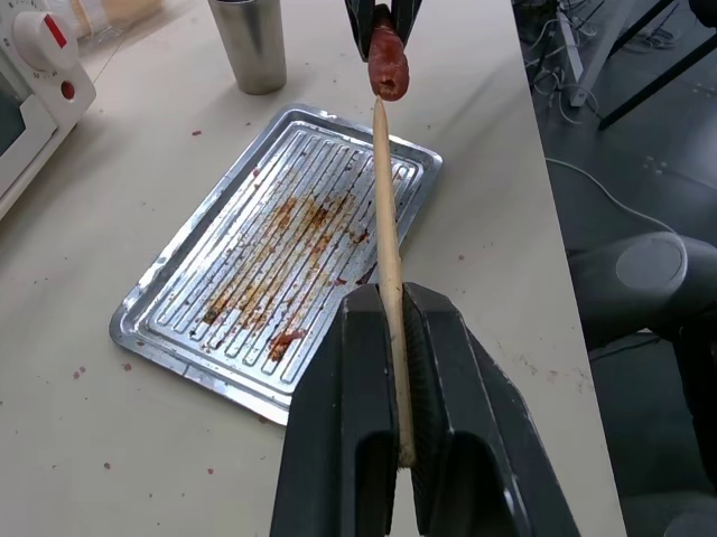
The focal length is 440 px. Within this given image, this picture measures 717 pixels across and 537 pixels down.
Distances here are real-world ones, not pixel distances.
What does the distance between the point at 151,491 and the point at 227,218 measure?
167mm

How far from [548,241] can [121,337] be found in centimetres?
25.7

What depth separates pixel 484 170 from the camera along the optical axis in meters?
0.308

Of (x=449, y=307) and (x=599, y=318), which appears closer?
(x=449, y=307)

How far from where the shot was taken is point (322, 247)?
0.917ft

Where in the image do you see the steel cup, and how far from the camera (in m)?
(248,43), 0.346 m

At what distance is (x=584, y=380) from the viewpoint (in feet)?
0.725

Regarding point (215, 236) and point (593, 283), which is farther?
point (593, 283)

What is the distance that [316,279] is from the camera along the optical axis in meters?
0.266

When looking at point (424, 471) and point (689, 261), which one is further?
point (689, 261)

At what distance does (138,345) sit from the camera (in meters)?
0.246

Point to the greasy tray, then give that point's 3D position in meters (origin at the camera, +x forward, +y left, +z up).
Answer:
(225,303), at (0.260, 0.077, -0.021)

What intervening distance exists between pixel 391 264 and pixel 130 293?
21.7cm

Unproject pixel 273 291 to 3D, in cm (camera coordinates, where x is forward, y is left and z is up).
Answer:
(26.3, 5.0, -1.4)

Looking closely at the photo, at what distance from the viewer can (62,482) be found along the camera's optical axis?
0.213m

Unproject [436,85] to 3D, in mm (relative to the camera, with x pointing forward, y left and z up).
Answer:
(371, -66, 154)

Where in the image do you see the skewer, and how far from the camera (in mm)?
[385,200], 129 mm

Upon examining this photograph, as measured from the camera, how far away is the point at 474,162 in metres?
0.313

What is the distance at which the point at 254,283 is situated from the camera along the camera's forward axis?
0.875ft

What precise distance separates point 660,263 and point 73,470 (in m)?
0.459

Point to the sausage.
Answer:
(388, 66)
